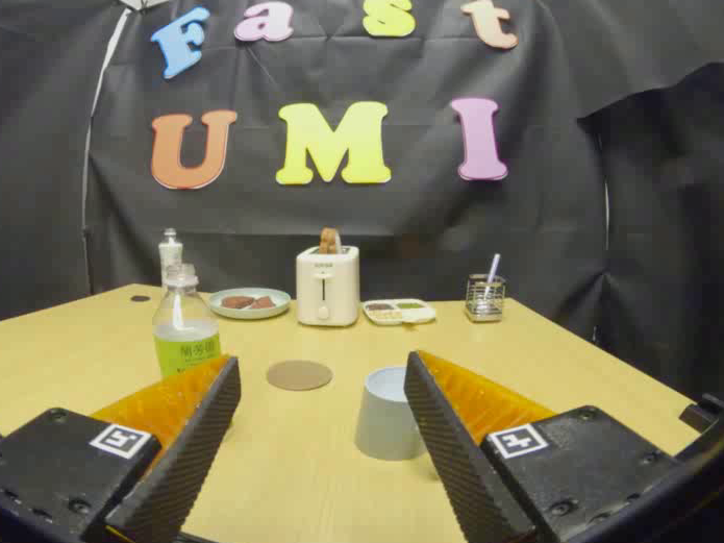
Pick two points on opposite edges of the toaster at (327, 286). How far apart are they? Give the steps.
Physical size ≈ 12.8 cm
Edge pixels: (296, 286), (358, 286)
Size in the image = 358 - 296 = 62 px
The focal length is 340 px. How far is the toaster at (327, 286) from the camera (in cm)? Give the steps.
Depth = focal length × physical size / size in the image = 340 × 12.8 / 62 = 70.2 cm
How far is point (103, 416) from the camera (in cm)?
7.2
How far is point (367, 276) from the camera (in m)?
0.961
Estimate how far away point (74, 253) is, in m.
0.956
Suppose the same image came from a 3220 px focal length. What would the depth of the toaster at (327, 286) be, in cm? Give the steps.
Depth = focal length × physical size / size in the image = 3220 × 12.8 / 62 = 664.8 cm
